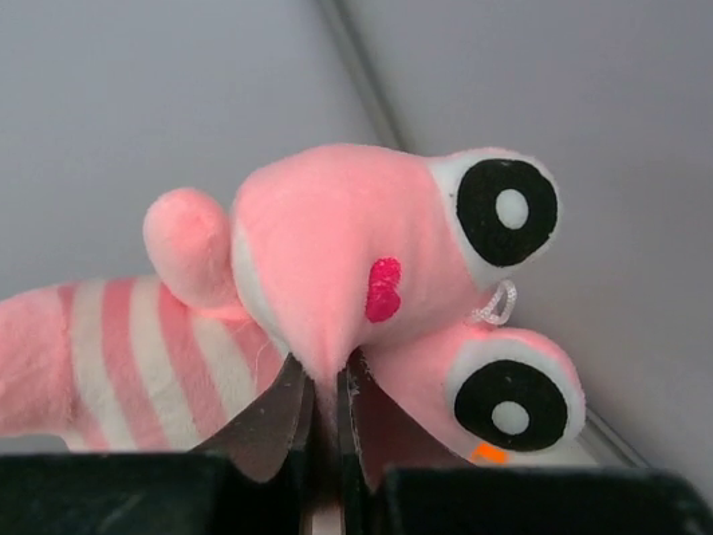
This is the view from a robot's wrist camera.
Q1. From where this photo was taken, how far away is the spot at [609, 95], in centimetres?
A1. 34.5 cm

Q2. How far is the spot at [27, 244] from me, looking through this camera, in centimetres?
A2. 57.6 cm

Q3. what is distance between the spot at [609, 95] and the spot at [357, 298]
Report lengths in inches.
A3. 11.7 in

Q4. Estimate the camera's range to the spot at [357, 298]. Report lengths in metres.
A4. 0.127 m

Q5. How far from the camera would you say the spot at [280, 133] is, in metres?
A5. 0.636 m

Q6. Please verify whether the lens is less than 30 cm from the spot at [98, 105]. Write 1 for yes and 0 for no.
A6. 0

